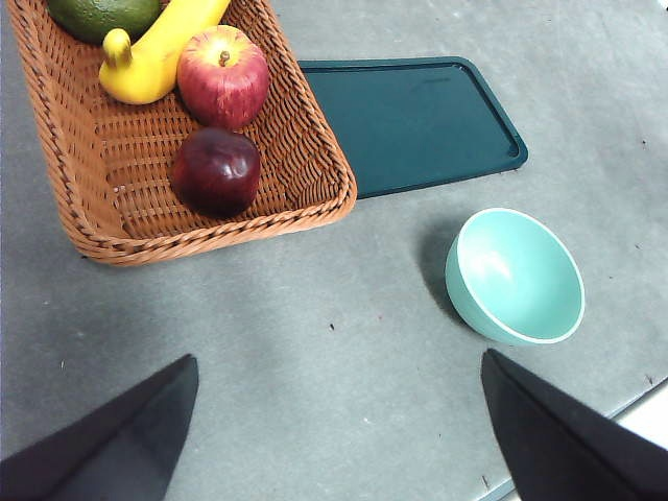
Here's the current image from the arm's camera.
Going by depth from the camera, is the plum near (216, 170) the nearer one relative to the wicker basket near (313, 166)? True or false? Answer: True
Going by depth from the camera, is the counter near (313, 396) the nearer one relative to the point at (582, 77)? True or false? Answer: True
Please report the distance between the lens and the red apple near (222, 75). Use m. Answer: 0.350
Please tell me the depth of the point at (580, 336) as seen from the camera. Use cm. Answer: 45.3
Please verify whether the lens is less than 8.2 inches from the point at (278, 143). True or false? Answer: False
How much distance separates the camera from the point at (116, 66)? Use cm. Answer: 31.2
